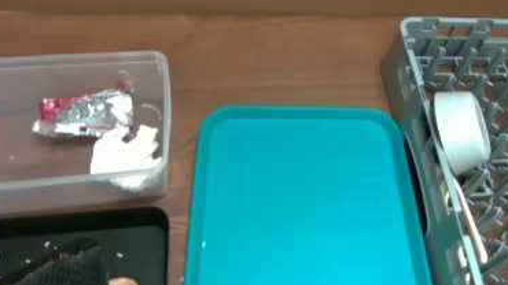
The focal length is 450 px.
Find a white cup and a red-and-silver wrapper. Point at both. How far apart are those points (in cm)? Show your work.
White cup: pixel (463, 134), depth: about 56.8 cm
Red-and-silver wrapper: pixel (85, 115), depth: about 60.4 cm
Offset across the image: about 50.2 cm
Depth offset = 60.4 - 56.8 = 3.6 cm
Straight-line distance = sqrt(offset across the image^2 + depth offset^2) = sqrt(50.2^2 + 3.6^2) = 50.3 cm
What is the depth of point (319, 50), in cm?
78.6
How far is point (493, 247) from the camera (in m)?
0.602
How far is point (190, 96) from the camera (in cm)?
69.4
